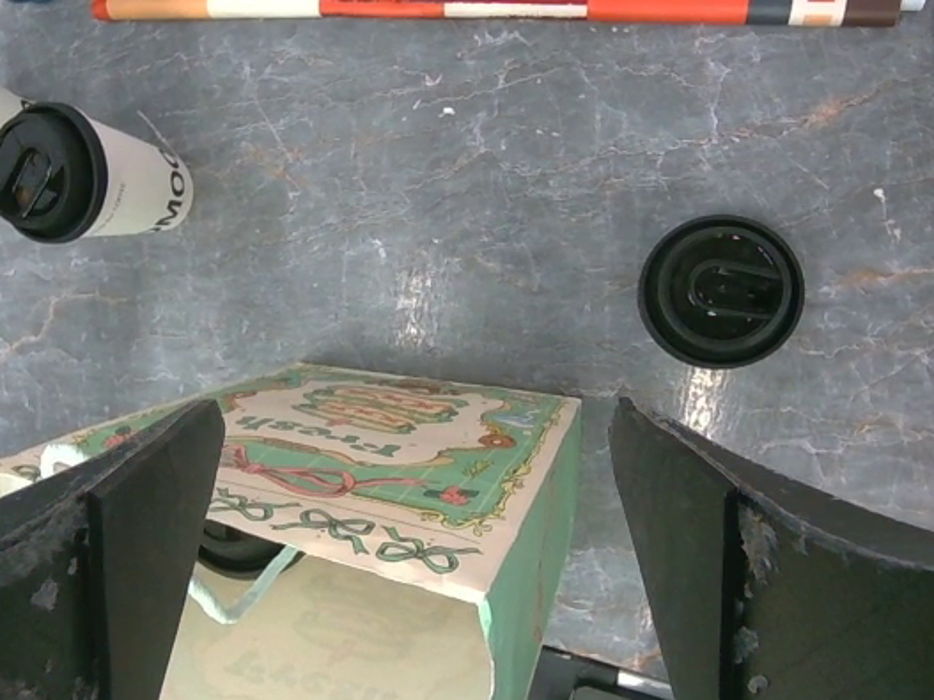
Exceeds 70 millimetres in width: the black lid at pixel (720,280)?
Yes

